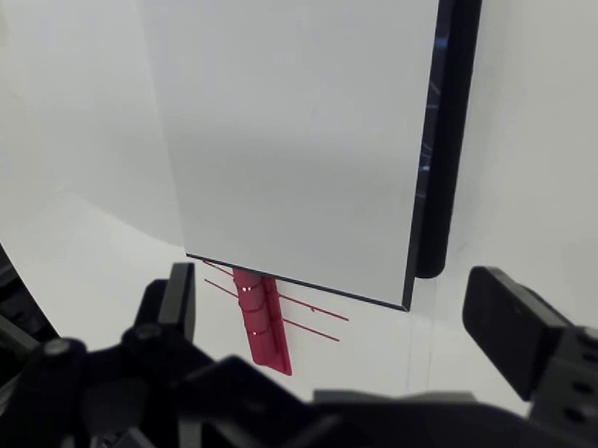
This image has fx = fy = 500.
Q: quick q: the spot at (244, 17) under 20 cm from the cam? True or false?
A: False
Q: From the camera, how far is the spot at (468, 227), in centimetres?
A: 35.8 cm
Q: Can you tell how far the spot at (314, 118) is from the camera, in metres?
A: 0.329 m
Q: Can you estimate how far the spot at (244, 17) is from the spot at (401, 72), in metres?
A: 0.102 m
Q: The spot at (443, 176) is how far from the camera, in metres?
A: 0.346 m
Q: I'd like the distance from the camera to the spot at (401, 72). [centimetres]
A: 29.3 cm
